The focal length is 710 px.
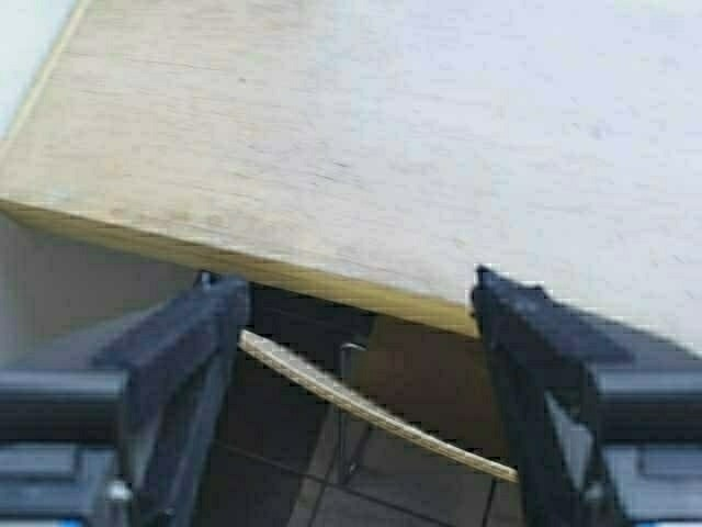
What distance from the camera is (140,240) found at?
70.4 centimetres

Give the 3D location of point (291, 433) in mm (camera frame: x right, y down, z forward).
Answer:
(-162, 331, 1232)

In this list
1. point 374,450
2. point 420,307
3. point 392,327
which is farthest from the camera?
point 374,450

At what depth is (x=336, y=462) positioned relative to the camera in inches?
47.28

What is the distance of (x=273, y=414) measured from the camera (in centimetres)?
125.0

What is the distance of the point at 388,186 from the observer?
65.3 cm

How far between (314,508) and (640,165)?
32.97 inches

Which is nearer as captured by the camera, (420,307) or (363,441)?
(420,307)

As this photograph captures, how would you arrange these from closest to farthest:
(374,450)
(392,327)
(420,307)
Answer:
1. (420,307)
2. (392,327)
3. (374,450)

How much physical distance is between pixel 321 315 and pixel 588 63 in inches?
30.53

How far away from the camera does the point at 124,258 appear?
41.60 inches

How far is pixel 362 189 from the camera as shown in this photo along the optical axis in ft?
2.16

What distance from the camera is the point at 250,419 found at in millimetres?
1251

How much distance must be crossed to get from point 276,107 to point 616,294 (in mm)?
377

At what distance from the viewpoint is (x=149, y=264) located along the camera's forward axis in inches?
44.18

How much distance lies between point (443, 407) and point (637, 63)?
1.387ft

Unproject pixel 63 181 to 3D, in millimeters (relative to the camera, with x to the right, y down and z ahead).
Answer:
(-323, -63, 709)

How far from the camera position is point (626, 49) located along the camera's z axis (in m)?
0.67

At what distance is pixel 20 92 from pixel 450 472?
2.785 ft

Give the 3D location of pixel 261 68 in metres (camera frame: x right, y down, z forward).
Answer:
(-0.128, -0.184, 0.739)

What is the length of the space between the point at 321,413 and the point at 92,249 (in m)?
0.49

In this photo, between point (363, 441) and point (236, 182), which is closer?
point (236, 182)

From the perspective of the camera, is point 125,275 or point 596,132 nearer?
point 596,132
